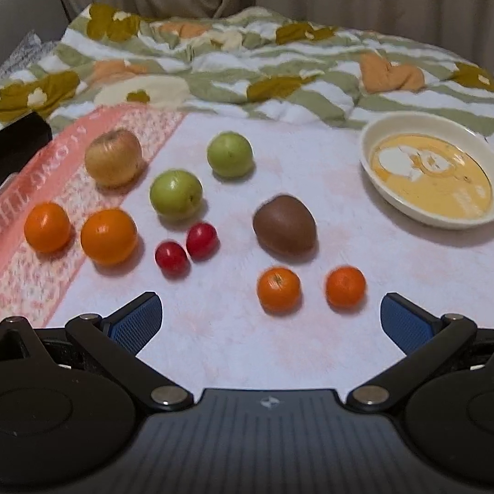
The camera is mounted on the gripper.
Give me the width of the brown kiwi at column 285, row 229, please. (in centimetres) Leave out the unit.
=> 5.4
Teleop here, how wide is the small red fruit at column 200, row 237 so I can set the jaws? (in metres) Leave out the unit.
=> 0.030
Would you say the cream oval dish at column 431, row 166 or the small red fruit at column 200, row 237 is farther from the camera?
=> cream oval dish
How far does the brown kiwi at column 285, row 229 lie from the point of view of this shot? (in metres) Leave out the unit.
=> 0.304
